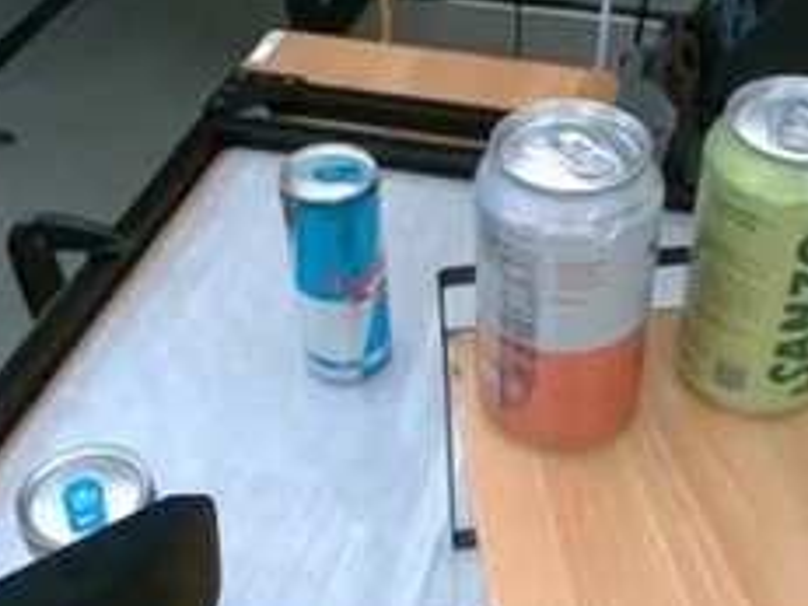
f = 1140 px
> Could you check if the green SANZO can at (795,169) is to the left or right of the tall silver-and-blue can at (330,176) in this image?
right
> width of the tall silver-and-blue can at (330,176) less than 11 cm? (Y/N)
Y
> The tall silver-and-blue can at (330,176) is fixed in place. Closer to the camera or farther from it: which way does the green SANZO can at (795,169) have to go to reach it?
farther
